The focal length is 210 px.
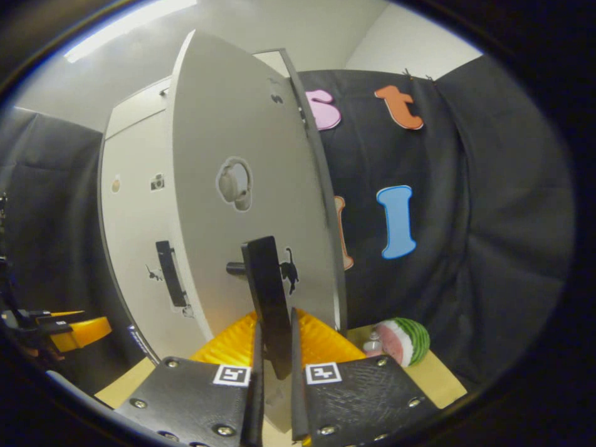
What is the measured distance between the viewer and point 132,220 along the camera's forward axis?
292 mm

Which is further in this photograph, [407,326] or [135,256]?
[407,326]

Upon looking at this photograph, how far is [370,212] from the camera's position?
68.5cm

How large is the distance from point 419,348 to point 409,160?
2.431ft

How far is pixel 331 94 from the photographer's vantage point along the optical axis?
64.1 cm

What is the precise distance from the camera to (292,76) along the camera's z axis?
301mm

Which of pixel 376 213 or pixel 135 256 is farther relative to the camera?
pixel 376 213

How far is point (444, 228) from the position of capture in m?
0.643

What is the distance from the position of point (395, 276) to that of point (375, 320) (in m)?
0.251

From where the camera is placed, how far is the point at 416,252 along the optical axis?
682mm

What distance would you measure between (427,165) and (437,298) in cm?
64.3

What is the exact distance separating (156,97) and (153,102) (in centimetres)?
1.7

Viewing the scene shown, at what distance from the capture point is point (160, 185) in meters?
0.291

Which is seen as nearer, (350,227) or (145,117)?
(145,117)

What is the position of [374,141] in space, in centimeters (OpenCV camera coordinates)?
(28.9, -34.1, 65.0)

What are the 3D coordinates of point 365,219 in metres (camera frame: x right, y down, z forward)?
(0.242, -0.016, 0.690)

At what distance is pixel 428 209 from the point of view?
65.1 cm

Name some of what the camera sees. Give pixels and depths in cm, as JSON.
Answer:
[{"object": "watermelon slice", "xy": [404, 338], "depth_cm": 48.8}, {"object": "small bottle", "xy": [373, 341], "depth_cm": 51.0}]
